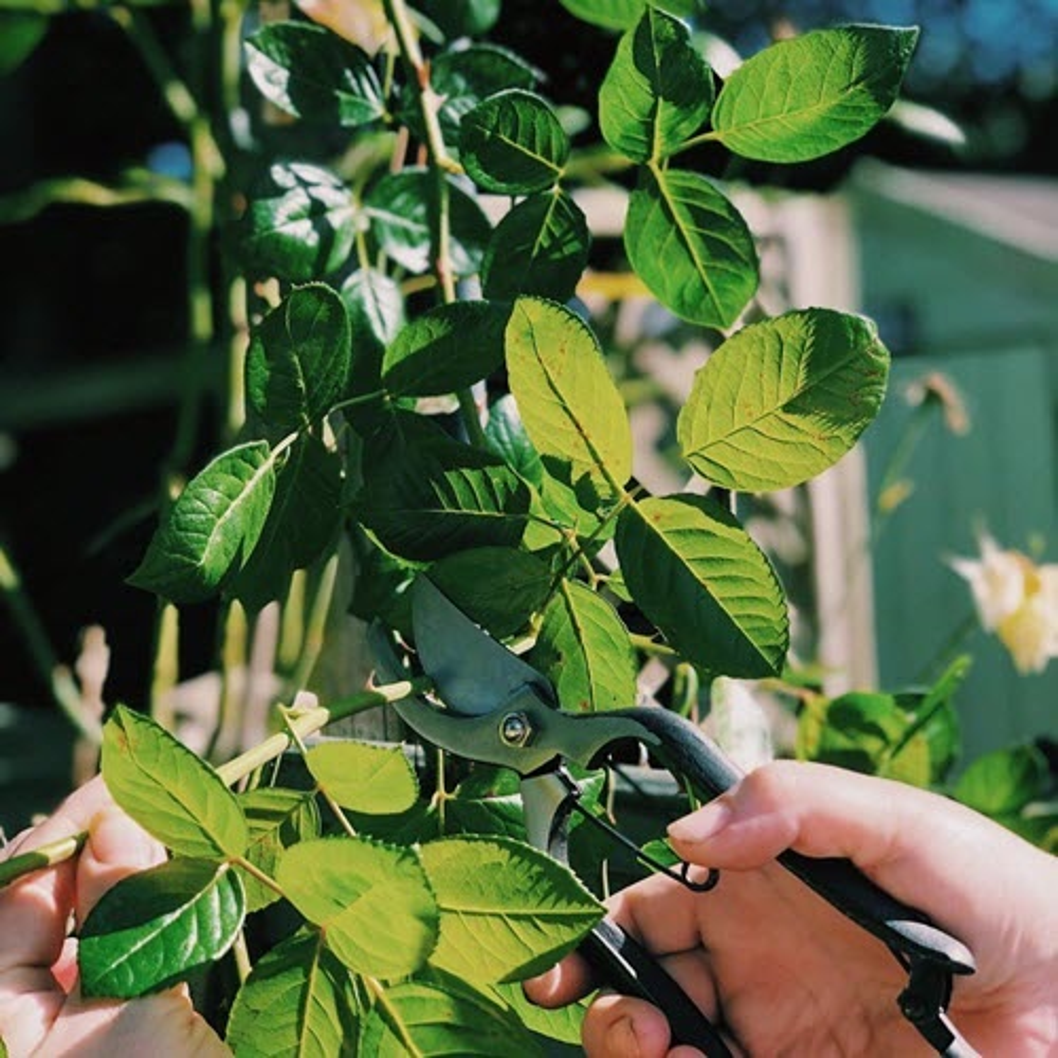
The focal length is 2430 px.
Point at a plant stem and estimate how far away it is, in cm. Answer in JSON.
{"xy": [316, 724], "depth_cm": 66.8}
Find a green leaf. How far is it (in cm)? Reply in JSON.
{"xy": [813, 92], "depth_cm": 67.1}
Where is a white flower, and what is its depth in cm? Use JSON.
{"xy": [993, 580], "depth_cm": 127.3}
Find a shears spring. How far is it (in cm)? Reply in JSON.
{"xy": [644, 853], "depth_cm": 72.3}
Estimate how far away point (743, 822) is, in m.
0.675
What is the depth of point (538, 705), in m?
0.701
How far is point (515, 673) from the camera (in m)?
0.707
